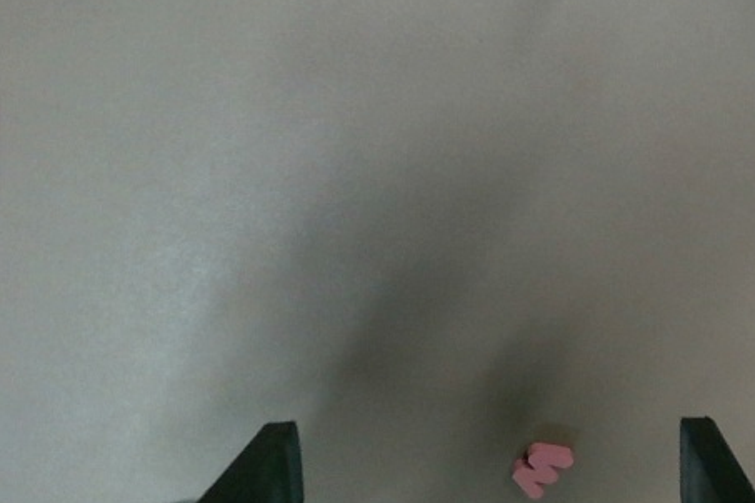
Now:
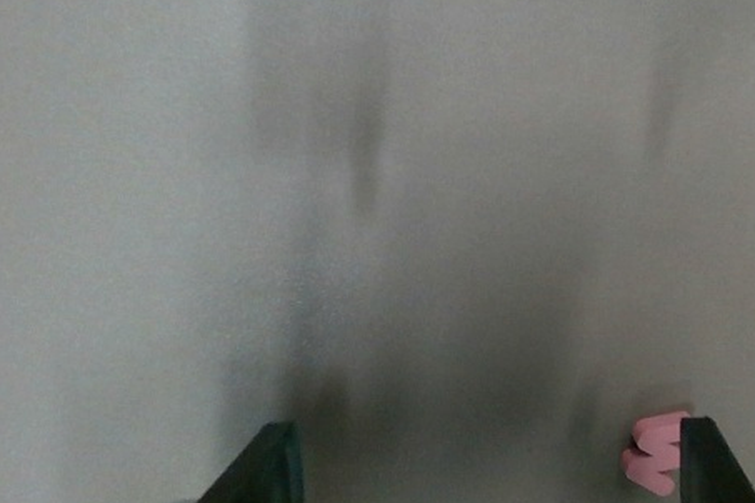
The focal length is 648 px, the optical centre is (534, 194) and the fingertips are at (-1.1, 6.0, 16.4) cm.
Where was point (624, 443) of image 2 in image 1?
[518, 456]
